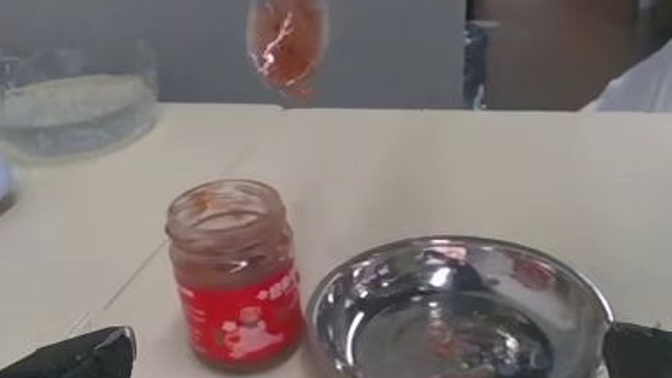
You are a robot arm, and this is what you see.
Quick check: width of the jam at (230, 232)?
Options: 54 mm | 38 mm | 77 mm
54 mm
From the image, estimate how long the jam at (230, 232) really is.
Options: 90 mm | 139 mm
90 mm
Farther one, the spoon or the jam at (230, 232)?
Options: the spoon | the jam
the jam
